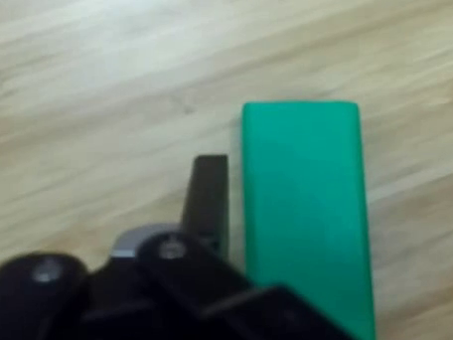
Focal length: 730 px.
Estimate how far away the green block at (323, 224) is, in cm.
16.9
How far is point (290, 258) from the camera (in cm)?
16.2
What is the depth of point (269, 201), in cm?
16.7
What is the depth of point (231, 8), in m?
0.194
